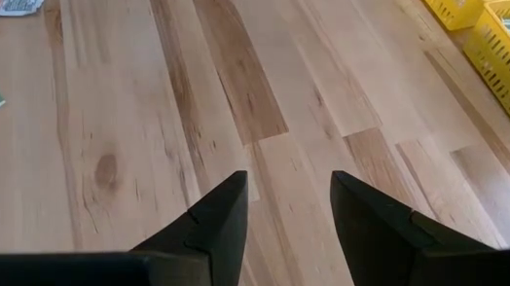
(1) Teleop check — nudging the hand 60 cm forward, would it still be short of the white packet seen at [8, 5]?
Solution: no
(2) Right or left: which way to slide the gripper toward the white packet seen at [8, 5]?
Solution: The white packet seen at [8, 5]? left.
